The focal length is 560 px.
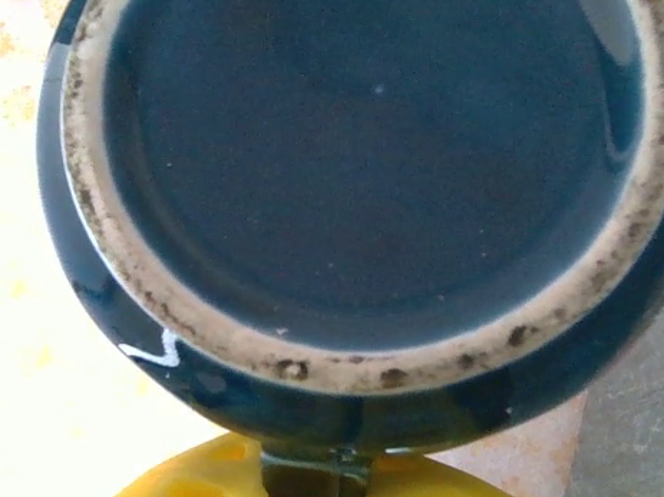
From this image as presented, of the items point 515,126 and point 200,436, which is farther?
point 200,436

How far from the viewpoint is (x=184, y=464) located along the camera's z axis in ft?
0.249

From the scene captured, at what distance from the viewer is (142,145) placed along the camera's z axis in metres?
0.070

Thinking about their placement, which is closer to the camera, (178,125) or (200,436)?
(178,125)

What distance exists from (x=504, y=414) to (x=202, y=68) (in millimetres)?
56

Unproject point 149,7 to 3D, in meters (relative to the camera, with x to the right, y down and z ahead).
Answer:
(-0.024, -0.031, 0.073)

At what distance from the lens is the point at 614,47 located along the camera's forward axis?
0.067 m

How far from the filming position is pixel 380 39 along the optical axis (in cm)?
7.2

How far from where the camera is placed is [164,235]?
66 mm

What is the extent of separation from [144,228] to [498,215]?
4.1 cm

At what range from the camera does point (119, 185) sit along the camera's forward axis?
2.60 inches

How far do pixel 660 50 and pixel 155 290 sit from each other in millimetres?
64

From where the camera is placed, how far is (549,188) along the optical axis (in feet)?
0.218

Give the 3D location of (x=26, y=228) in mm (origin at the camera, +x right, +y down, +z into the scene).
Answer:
(-376, -25, 680)

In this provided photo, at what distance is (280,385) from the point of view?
0.060 metres

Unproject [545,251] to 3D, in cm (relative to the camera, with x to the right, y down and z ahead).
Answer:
(2.4, 0.0, 6.5)

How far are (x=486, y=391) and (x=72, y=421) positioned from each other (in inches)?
28.18

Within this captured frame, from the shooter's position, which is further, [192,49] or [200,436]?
[200,436]

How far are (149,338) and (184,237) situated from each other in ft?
0.042

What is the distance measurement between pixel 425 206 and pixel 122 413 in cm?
69.2

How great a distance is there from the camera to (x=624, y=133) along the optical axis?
6.6 cm
